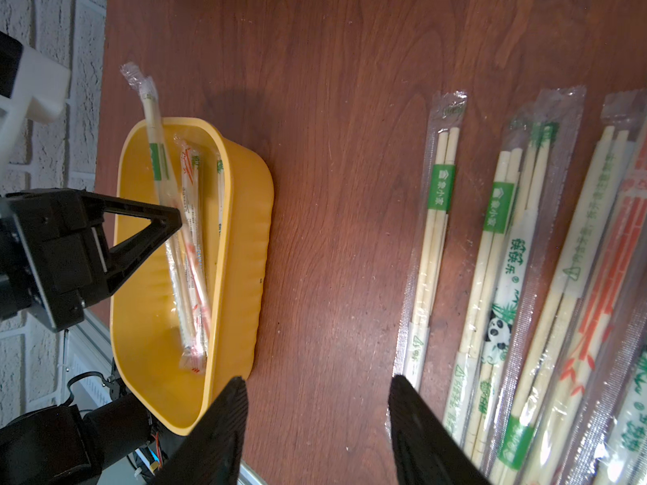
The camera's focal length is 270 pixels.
<question>Robot, is the yellow tray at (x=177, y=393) under 0.3 m from your finger tips? Yes or no?</question>
<answer>yes</answer>
